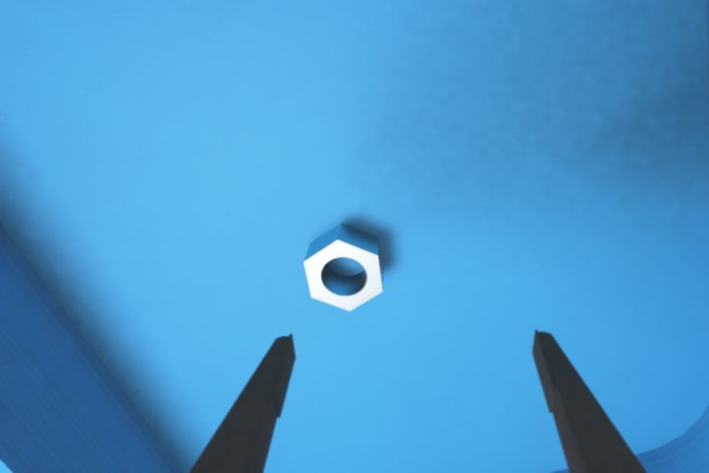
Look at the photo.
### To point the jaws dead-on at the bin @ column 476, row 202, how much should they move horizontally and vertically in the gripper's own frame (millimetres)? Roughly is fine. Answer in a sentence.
The planar move that aligns the end effector with the bin is 23 mm right and 6 mm up.

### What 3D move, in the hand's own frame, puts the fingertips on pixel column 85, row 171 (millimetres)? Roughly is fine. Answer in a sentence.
Relative to the jaws and in their own frame, pixel column 85, row 171 is 111 mm left, 19 mm up and 67 mm forward.

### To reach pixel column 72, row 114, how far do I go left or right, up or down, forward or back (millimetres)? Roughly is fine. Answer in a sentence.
My fingers reach pixel column 72, row 114 once I move 109 mm left, 38 mm up and 67 mm forward.

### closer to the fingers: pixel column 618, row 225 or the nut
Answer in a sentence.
Weighing pixel column 618, row 225 against the nut, the one closer to the hand is the nut.

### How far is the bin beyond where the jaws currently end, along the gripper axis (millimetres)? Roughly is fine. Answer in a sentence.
The axial distance from the jaws to the bin is 67 mm.

